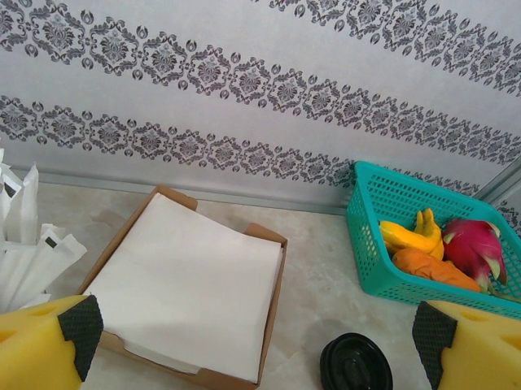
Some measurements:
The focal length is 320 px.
The Euclidean distance from the gripper fingertips to the loose black lid located at <356, 368> is 0.383 metres.
For the fingertips to be even with the napkin box located at <188, 284>, the arm must advance 0.230 metres.
Lining my fingers up with the napkin box located at <188, 284> takes a sideways move of 0.083 metres to the left.
